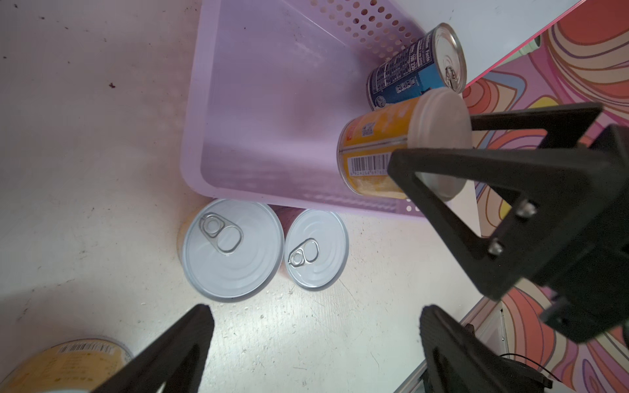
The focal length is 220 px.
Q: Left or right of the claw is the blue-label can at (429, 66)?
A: right
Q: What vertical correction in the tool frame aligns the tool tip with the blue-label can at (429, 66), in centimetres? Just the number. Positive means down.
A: -9.7
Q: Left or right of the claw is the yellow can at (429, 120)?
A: right
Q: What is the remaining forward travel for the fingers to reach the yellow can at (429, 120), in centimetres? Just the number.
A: 7.3
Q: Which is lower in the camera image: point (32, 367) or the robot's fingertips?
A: point (32, 367)
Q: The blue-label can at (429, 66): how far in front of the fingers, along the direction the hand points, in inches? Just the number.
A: 9.9
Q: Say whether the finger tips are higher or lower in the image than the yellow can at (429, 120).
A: lower
